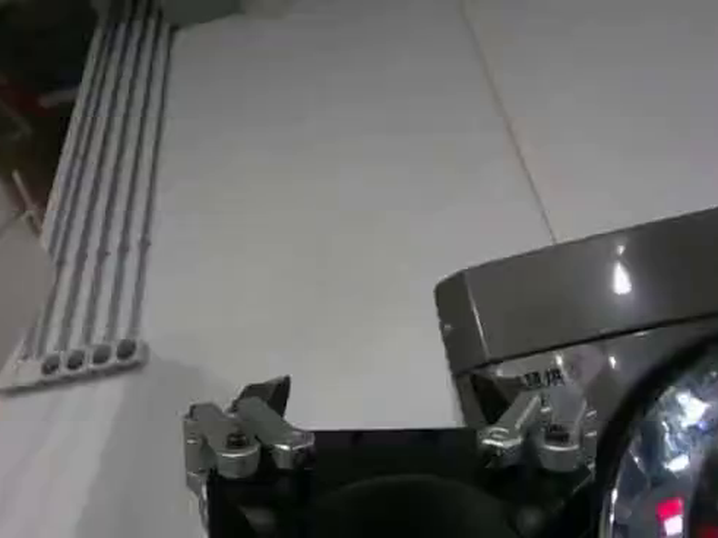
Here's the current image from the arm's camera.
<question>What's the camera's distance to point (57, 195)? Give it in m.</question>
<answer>about 2.2 metres</answer>
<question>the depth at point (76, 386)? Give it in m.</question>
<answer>about 1.7 metres</answer>
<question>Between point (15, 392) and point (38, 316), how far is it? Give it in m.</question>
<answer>about 0.3 metres</answer>
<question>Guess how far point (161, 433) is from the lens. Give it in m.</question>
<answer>about 1.5 metres</answer>
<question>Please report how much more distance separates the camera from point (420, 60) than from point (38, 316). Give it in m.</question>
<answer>about 0.3 metres</answer>
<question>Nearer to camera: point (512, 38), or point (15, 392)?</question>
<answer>point (15, 392)</answer>
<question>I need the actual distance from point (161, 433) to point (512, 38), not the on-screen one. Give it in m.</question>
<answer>about 2.1 metres</answer>
